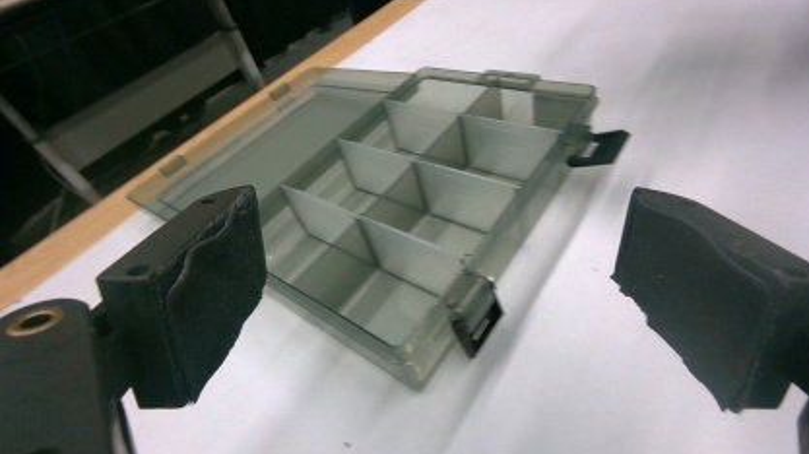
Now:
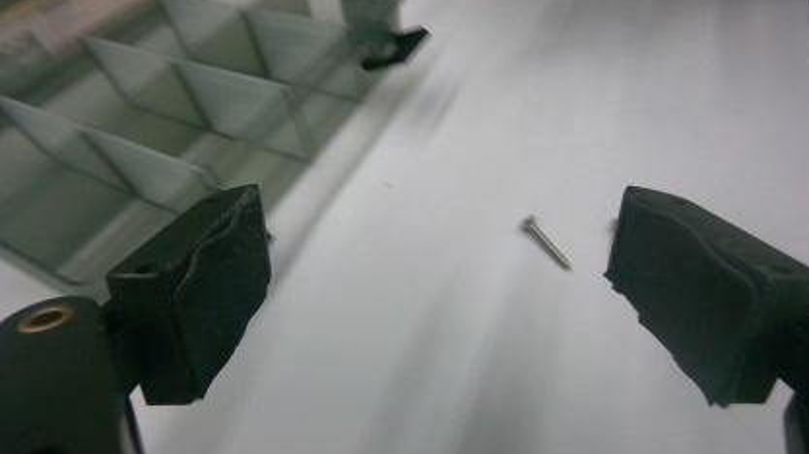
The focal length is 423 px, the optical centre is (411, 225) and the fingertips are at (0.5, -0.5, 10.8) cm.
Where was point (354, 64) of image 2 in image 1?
[560, 162]
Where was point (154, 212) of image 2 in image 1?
[389, 281]
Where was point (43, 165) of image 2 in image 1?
[298, 234]
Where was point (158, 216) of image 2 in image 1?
[392, 285]
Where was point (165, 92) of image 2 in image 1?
[404, 185]
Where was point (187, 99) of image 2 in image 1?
[417, 190]
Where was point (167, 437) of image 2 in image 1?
out of view
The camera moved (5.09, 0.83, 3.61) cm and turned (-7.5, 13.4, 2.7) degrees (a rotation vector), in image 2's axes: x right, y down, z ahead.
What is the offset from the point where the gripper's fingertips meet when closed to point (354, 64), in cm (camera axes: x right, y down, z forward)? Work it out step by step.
Same point in image 1: (560, 162)
Lens distortion: small
Without the rotation = (560, 162) rotated by (7.5, -13.4, -2.7) degrees = (454, 104)
Shift in x = 454 - 354 = 100 px
Pixels from centre = 454 - 411 = 43 px
Depth = (focal length * move right - pixels from centre * move ahead) / shift = (423 * 5.09 - 43 * 3.61) / 100 = (2153.07 - 155.23) / 100 = 1997.84 / 100 = 20.0 cm
Right of the camera = (x - centre x) * depth / focal length = (354 - 411) * 20.0 / 423 = -2.7 cm
Down from the camera = (y - centre y) * depth / focal length = (64 - 225) * 20.0 / 423 = -7.6 cm
From the fingertips = (right, down, depth) - fingertips = (-2.7, -7.6, 20.0) - (0.5, -0.5, 10.8) = (-3.2, -7.1, 9.2) cm
Would the fingertips close on that exact spot? no
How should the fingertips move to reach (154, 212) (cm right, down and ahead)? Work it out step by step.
Same point in image 1: (389, 281)
Lens distortion: small
Without the rotation = (389, 281) rotated by (7.5, -13.4, -2.7) degrees = (289, 230)
Shift in x = 289 - 154 = 135 px
Pixels from centre = 289 - 411 = -122 px
Depth = (focal length * move right - pixels from centre * move ahead) / shift = (423 * 5.09 - (-122) * 3.61) / 135 = (2153.07 - (-440.42)) / 135 = 2593.49 / 135 = 19.2 cm
Right of the camera = (x - centre x) * depth / focal length = (154 - 411) * 19.2 / 423 = -11.7 cm
Down from the camera = (y - centre y) * depth / focal length = (212 - 225) * 19.2 / 423 = -0.6 cm
From the fingertips = (right, down, depth) - fingertips = (-11.7, -0.6, 19.2) - (0.5, -0.5, 10.8) = (-12.2, -0.1, 8.4) cm
Would the fingertips close on that exact spot? no
